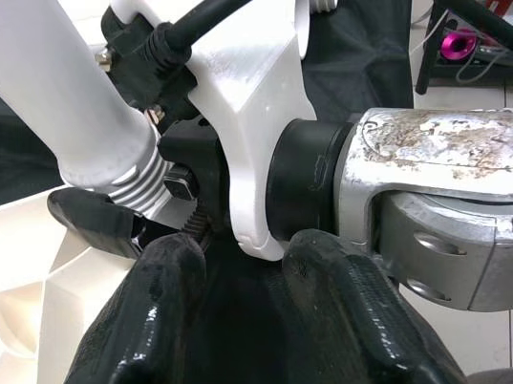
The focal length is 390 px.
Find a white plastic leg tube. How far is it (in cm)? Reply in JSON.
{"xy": [23, 45], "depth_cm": 9.4}
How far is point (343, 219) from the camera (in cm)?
10.9
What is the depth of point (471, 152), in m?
0.091
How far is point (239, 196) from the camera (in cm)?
11.4
